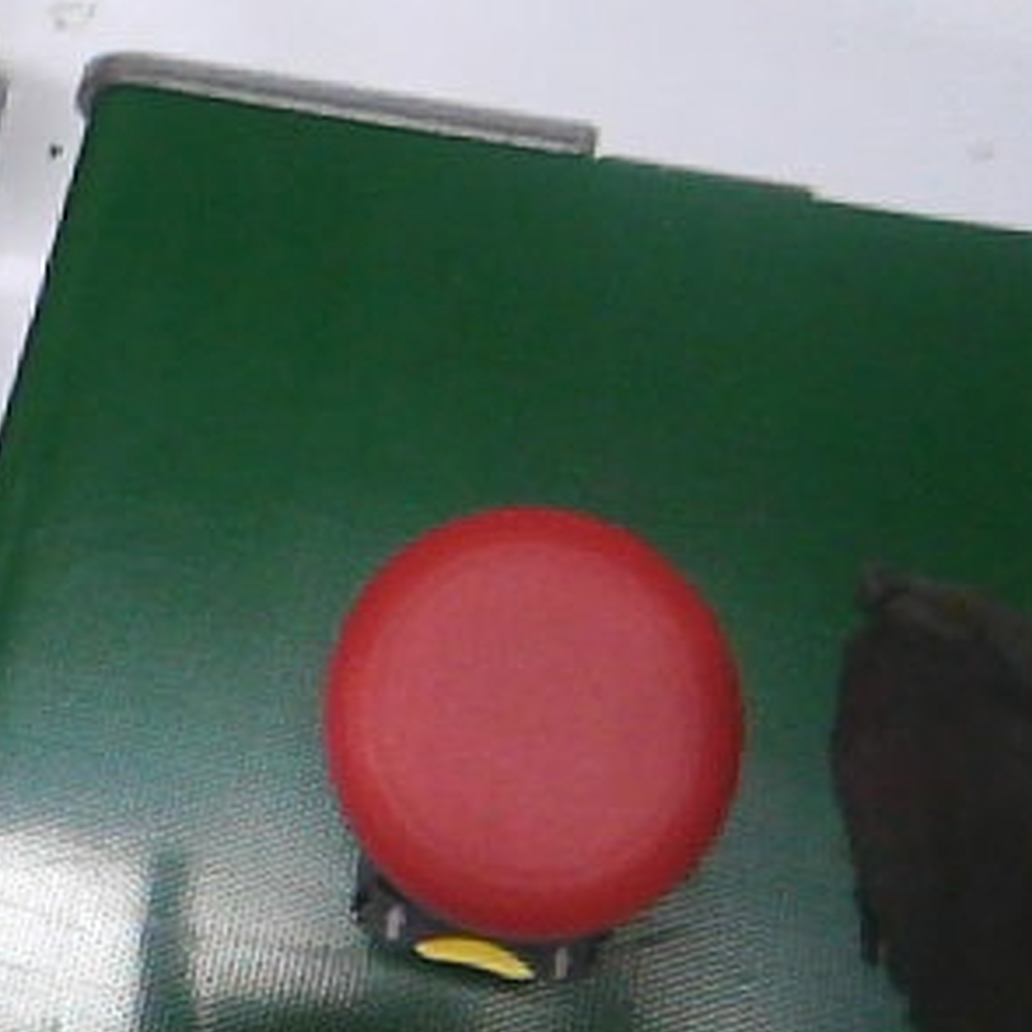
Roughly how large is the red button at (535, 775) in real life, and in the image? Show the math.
Physical size: about 3.8 cm
Endpoints: (535, 509), (535, 939)
Size in pixels = 939 - 509 = 430 px
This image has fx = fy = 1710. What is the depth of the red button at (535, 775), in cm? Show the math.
Distance from the camera = focal length * physical size / size in pixels = 1710 * 3.8 / 430 = 15.1 cm
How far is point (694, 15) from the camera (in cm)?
34.2
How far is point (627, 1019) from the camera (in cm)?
21.4
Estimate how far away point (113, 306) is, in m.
0.251
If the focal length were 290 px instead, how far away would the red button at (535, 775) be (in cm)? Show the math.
Distance from the camera = focal length * physical size / size in pixels = 290 * 3.8 / 430 = 2.6 cm
